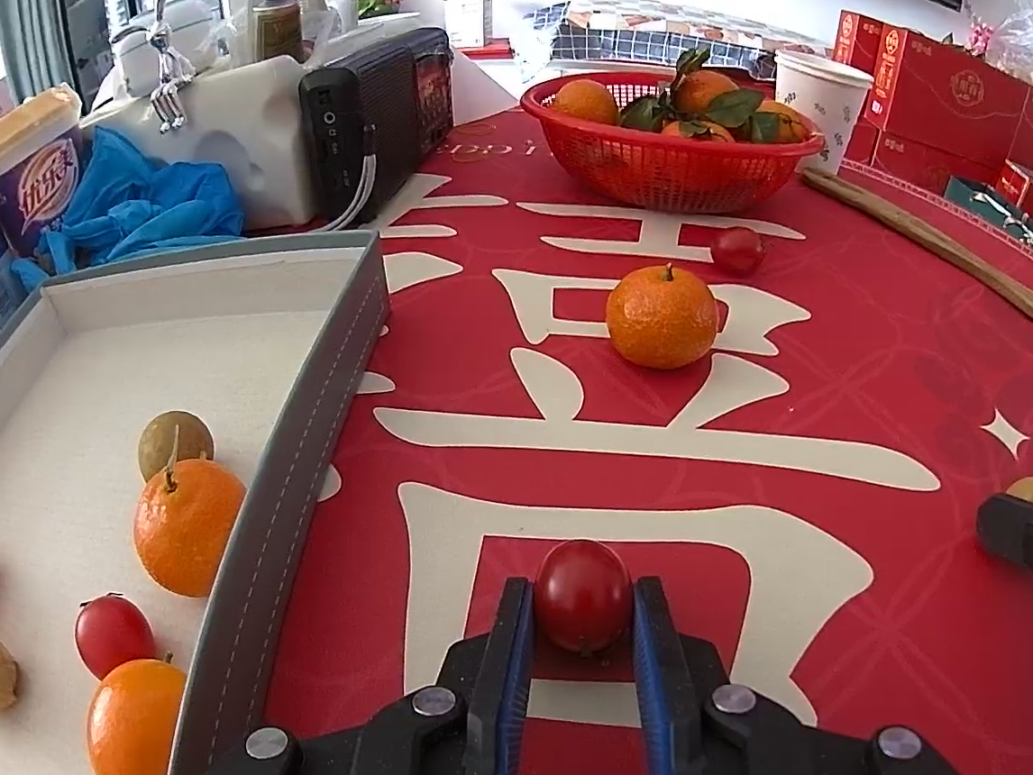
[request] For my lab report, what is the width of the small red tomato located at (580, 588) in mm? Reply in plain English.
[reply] The estimated width of the small red tomato located at (580, 588) is 20mm.
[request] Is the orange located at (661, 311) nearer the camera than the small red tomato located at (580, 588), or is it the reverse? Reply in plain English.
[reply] In the comparison between the orange located at (661, 311) and the small red tomato located at (580, 588), the closer to the camera is the small red tomato.
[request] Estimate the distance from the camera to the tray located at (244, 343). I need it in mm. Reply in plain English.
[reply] The range from the camera to the tray located at (244, 343) is 187mm.
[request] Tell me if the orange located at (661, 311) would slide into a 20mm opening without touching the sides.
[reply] no
